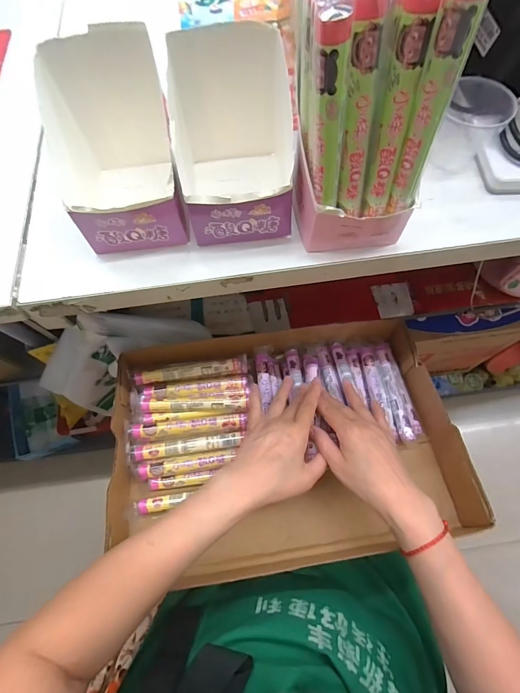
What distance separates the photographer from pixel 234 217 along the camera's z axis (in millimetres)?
265

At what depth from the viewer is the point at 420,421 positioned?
486mm

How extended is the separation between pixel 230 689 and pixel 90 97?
483 mm

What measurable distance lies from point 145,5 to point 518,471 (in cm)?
140.1

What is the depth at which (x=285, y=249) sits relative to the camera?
29.4 centimetres

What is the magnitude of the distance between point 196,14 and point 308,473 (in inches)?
23.08

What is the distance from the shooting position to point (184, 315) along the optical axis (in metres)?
0.642

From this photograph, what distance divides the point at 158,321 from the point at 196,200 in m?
0.320

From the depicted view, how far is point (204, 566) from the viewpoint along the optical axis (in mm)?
373

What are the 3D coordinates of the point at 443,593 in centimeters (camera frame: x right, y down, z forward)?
(15.8, 21.3, 29.4)

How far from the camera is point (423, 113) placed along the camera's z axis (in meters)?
0.199

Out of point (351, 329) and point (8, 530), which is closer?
point (351, 329)

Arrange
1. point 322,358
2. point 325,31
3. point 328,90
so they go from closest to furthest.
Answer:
point 325,31, point 328,90, point 322,358

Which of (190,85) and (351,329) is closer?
(190,85)

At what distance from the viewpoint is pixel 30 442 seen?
0.934 meters

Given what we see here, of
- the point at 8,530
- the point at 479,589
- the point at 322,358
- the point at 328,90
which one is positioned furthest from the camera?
the point at 8,530

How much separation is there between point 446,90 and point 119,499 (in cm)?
46.4

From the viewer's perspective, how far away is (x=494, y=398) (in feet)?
3.654

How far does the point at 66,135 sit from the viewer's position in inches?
11.44

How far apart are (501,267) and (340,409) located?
0.433 meters

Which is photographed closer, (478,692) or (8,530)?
(478,692)

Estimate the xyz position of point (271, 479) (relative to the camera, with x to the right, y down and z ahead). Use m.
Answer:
(0.011, 0.130, 0.334)

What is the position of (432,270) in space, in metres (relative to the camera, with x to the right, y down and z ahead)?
(0.336, -0.148, 0.664)
